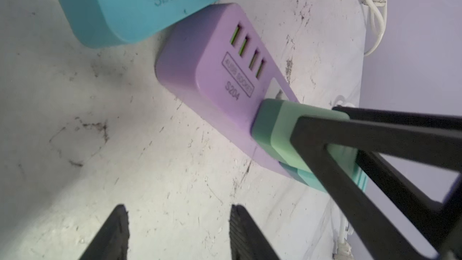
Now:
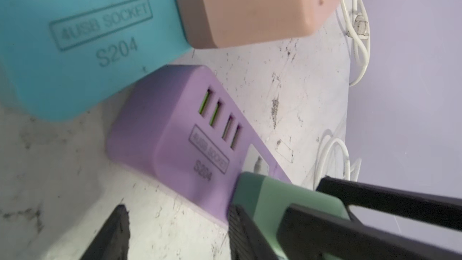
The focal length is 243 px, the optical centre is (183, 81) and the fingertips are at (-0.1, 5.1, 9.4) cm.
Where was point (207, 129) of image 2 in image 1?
[236, 57]
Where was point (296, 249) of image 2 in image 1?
[306, 145]
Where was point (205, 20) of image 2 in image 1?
out of view
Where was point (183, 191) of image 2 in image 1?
[217, 102]
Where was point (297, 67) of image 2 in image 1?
[311, 32]
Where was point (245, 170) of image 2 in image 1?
[267, 97]
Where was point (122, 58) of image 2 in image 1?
[170, 1]
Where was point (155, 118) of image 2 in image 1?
[195, 45]
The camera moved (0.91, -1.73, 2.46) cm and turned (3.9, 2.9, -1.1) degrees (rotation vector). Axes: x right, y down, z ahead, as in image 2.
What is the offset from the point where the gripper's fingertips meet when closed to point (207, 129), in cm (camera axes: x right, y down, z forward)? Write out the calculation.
Match in image 1: (236, 57)
Lens distortion: small, but non-square pixels can throw off triangulation
Depth ≈ 10.8 cm
Right of the camera = (x - centre x) × depth / focal length = (207 - 183) × 10.8 / 243 = 1.1 cm
Down from the camera = (y - centre y) × depth / focal length = (129 - 81) × 10.8 / 243 = 2.1 cm
Offset = (right, down, depth) - fingertips = (1.1, 2.1, 10.8) - (-0.1, 5.1, 9.4) = (1.2, -3.0, 1.4) cm
Between the fingers? no
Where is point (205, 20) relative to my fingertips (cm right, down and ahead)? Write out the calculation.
Match in image 1: out of view, so can't triangulate
Depth ≈ 8.5 cm
Right of the camera = (x - centre x) × depth / focal length = (205 - 183) × 8.5 / 243 = 0.8 cm
Down from the camera = (y - centre y) × depth / focal length = (20 - 81) × 8.5 / 243 = -2.1 cm
Offset = (right, down, depth) - fingertips = (0.8, -2.1, 8.5) - (-0.1, 5.1, 9.4) = (0.9, -7.2, -0.9) cm
Between the fingers? no
